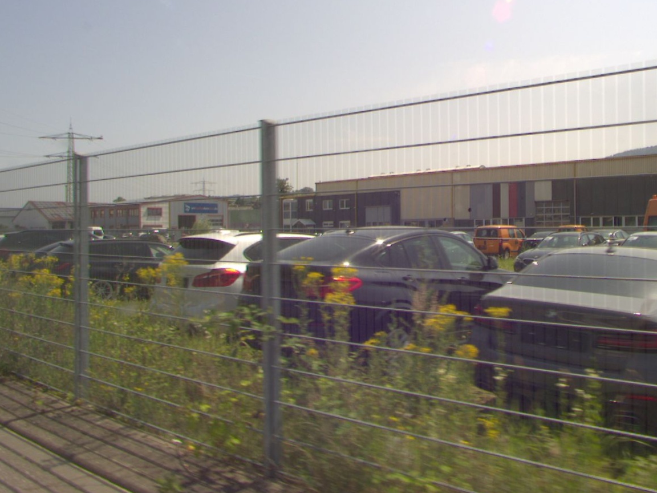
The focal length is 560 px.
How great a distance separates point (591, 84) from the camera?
2.15 m

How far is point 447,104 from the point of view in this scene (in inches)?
101

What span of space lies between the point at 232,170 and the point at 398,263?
138 cm

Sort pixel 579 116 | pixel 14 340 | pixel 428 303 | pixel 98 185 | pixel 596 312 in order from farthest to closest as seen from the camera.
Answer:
pixel 14 340 → pixel 98 185 → pixel 428 303 → pixel 596 312 → pixel 579 116

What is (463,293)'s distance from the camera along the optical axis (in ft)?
8.71

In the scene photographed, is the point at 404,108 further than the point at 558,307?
No

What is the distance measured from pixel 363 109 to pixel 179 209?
1725 millimetres

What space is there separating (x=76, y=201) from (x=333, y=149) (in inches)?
119

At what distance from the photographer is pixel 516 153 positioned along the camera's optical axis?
2.29 metres

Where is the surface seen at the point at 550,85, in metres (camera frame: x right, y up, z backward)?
(0.96, 0.67, -2.29)

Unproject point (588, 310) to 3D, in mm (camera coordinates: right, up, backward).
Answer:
(1831, -438, -3748)

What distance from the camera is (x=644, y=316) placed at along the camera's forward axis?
3.50 m

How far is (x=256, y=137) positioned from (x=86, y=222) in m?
2.42

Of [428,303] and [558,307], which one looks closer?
[558,307]

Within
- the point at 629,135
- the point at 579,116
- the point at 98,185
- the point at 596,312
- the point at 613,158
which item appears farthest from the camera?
the point at 613,158

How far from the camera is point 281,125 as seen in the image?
3355mm

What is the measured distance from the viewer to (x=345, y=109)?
2820 millimetres

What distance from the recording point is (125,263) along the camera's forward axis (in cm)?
509

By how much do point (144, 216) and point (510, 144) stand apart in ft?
9.87

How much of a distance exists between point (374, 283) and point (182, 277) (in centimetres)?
211

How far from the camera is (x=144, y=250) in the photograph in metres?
4.41

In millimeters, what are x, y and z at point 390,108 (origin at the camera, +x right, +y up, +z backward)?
(319, 674, -2804)

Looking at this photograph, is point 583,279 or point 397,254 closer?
point 583,279
